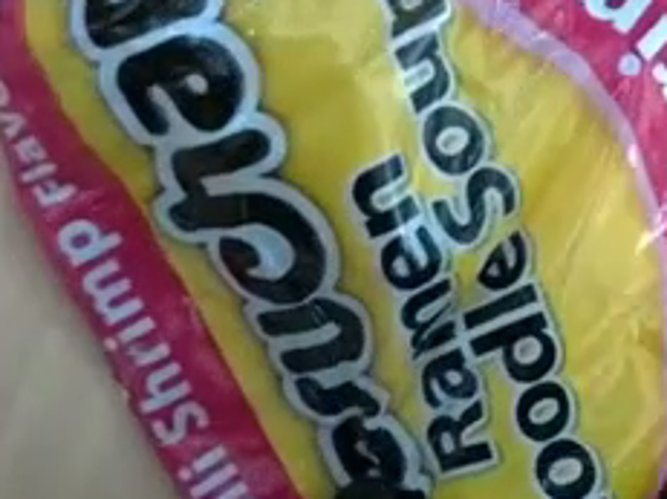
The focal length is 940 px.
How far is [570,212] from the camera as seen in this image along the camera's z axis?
0.290ft

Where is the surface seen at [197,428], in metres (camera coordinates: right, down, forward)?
(-0.014, 0.018, 0.097)

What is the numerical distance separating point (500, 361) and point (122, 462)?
0.041 m

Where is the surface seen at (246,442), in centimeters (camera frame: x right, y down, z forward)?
(-0.9, 2.0, 9.6)

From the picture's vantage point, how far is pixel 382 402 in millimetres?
91

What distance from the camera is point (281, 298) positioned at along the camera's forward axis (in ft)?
0.298

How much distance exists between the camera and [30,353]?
0.096 meters

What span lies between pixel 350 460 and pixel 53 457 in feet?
0.098

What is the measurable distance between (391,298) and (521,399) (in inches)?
0.63

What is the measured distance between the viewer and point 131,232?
0.306 feet

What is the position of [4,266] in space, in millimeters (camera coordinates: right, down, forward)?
(-32, 2, 96)

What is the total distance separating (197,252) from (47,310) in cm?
1.8

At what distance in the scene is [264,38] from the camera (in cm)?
8.6

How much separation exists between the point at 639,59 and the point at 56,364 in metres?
0.065

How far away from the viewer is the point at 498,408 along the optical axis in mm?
89

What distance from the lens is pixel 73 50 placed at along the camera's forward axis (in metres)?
0.089

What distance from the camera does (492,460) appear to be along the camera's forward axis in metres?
0.090
